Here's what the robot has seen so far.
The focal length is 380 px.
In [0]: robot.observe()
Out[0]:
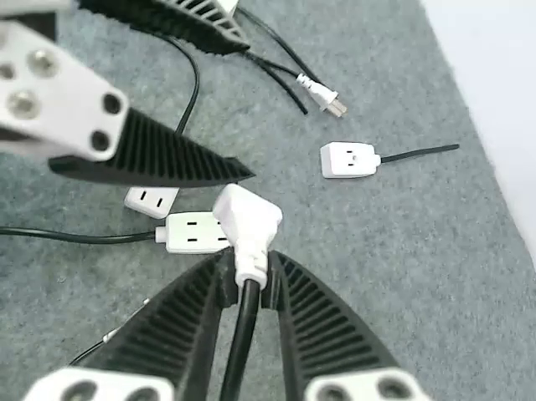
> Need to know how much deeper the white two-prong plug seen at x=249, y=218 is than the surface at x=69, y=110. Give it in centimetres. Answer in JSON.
{"value_cm": 4.5}
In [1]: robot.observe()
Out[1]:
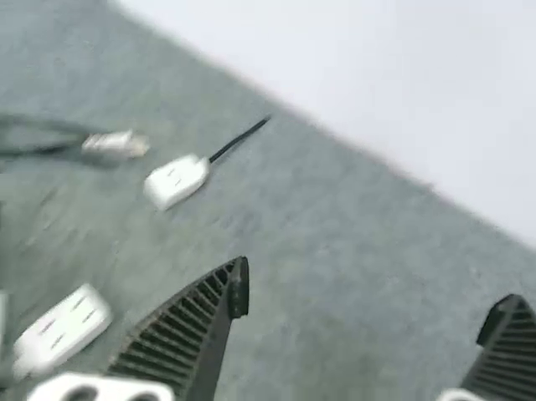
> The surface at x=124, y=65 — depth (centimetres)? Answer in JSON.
{"value_cm": 42.7}
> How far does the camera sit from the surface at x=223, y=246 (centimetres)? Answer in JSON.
{"value_cm": 34.8}
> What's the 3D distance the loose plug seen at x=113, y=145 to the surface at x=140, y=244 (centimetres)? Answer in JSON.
{"value_cm": 9.6}
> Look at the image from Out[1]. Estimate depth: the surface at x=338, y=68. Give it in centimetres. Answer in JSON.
{"value_cm": 44.1}
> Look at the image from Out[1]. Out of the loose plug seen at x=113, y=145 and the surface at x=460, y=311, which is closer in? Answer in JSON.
{"value": "loose plug seen at x=113, y=145"}
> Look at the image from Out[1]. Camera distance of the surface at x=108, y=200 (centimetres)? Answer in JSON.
{"value_cm": 33.2}
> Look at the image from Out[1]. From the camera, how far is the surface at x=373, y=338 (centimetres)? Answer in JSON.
{"value_cm": 35.4}
